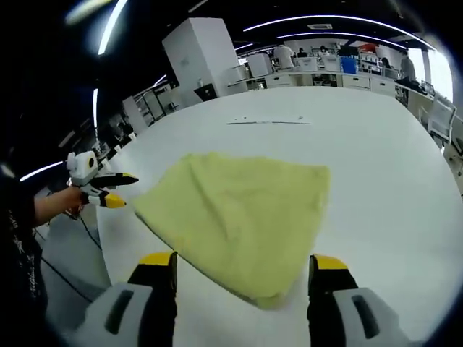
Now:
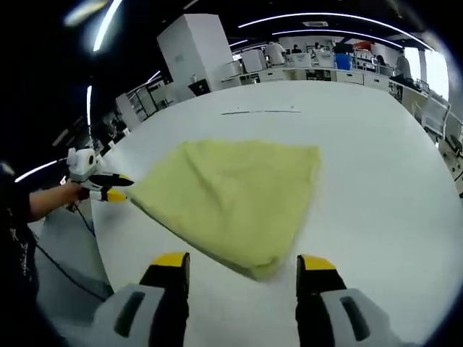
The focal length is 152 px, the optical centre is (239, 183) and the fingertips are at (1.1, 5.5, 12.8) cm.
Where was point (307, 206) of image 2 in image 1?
[314, 234]
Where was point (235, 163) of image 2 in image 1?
[241, 182]
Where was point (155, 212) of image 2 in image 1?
[158, 230]
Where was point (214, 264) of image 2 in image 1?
[220, 290]
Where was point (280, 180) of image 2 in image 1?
[287, 204]
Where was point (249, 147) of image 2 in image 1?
[255, 164]
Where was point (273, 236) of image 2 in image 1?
[280, 267]
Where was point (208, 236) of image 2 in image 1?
[213, 261]
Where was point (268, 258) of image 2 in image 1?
[275, 291]
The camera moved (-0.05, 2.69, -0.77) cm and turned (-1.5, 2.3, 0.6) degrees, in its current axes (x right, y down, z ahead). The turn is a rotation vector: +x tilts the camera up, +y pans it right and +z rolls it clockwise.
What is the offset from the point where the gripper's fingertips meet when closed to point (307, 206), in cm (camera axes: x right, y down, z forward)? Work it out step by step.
Same point in image 1: (314, 234)
Lens distortion: too large to triangulate
Depth by eye ~ 16.7 cm
Right of the camera ~ 8.0 cm
Down from the camera ~ 2.7 cm
From the fingertips = (right, down, depth) - fingertips = (8.0, 2.7, 16.7) - (1.1, 5.5, 12.8) = (6.9, -2.8, 3.9) cm
Between the fingers? no
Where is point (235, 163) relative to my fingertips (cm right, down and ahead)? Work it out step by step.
Same point in image 1: (241, 182)
Lens distortion: small
Corrected for the turn = (241, 182) rotated by (1.5, -2.3, -0.6) degrees = (235, 178)
Parallax in y = 178 - 163 = 15 px
Pixels from centre = 178 - 183 = -5 px
Depth = (focal length * move down - pixels from centre * move ahead) / parallax = (152 * 2.69 - (-5) * (-0.77)) / 15 = (408.88 - 3.85) / 15 = 405.03 / 15 = 27.0 cm
Right of the camera = (x - centre x) * depth / focal length = (235 - 239) * 27.0 / 152 = -0.7 cm
Down from the camera = (y - centre y) * depth / focal length = (163 - 183) * 27.0 / 152 = -3.6 cm
From the fingertips = (right, down, depth) - fingertips = (-0.7, -3.6, 27.0) - (1.1, 5.5, 12.8) = (-1.8, -9.1, 14.2) cm
Between the fingers? no
